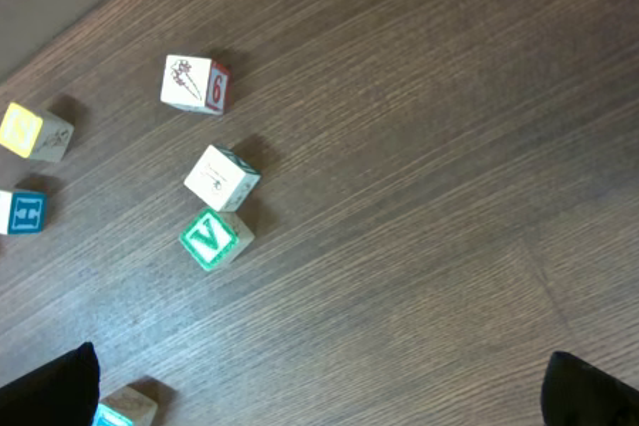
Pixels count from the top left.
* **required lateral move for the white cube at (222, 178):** left
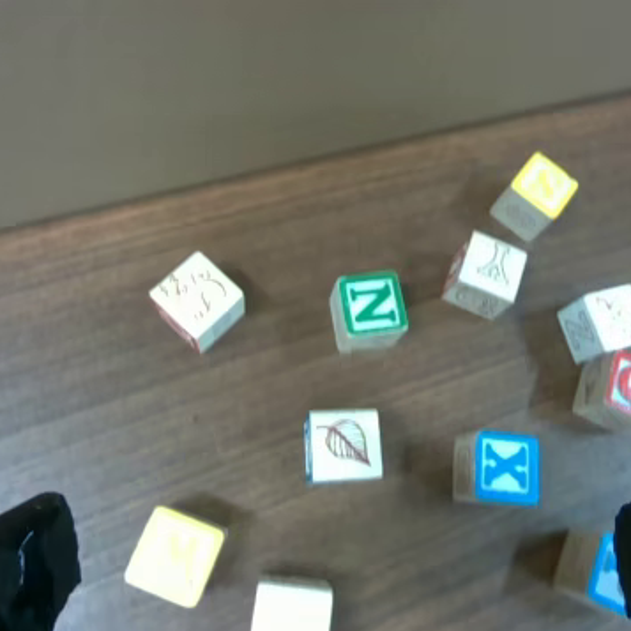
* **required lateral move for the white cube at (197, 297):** left
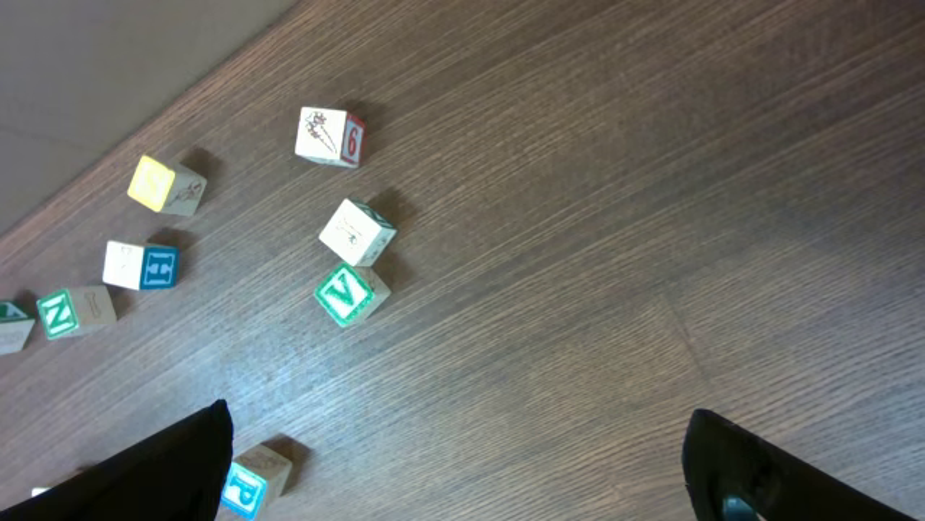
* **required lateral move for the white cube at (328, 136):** left
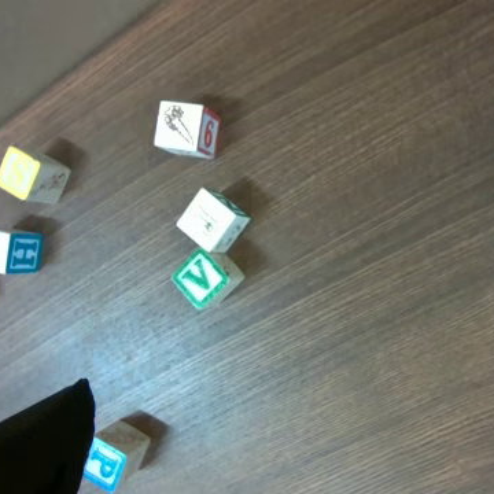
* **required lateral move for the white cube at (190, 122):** left
